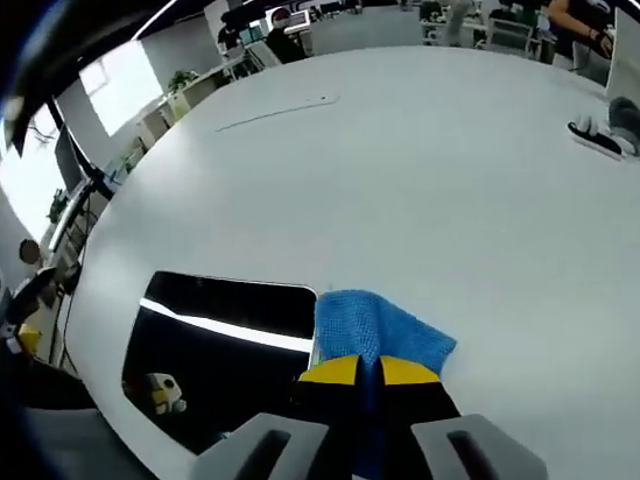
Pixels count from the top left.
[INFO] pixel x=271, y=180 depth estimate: 0.289 metres
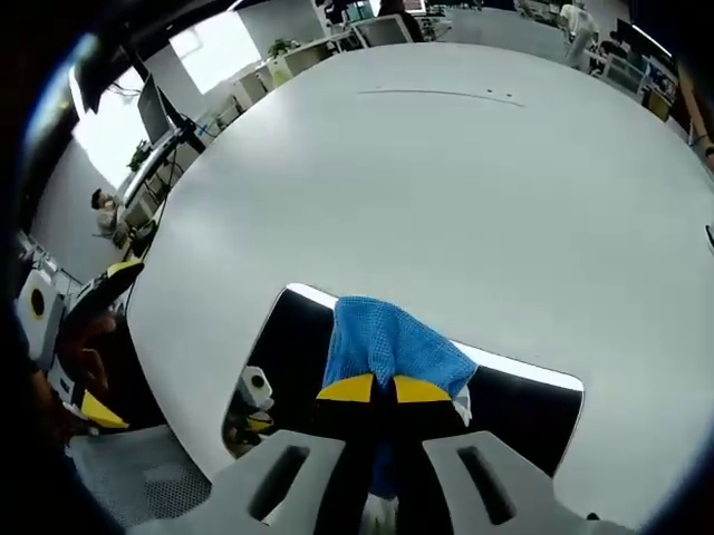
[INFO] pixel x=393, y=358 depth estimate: 0.109 metres
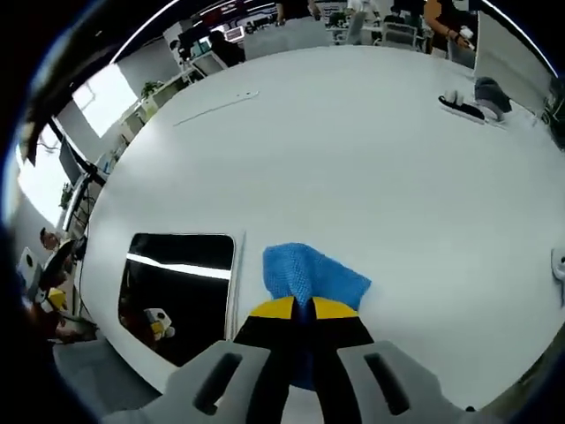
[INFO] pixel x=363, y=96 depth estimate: 0.278 metres
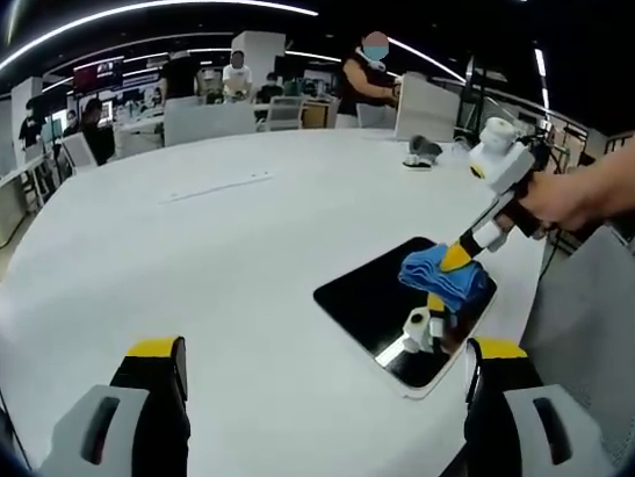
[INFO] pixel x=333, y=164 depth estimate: 0.759 metres
